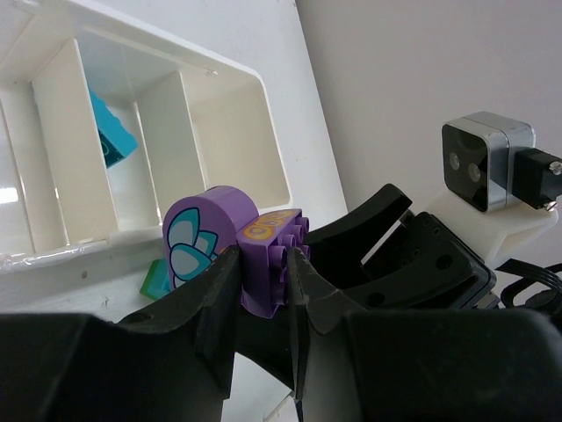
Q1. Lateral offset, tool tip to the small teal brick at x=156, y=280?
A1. 3.9 in to the left

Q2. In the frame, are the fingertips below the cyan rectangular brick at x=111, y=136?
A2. yes

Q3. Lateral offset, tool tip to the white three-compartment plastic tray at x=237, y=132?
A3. 1.6 in to the left

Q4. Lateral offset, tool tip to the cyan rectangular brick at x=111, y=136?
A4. 4.8 in to the left

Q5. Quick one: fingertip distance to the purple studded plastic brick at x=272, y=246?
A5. 0.4 in

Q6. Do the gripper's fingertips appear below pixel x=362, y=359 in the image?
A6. no

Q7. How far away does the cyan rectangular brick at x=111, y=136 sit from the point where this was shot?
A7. 10.0 in

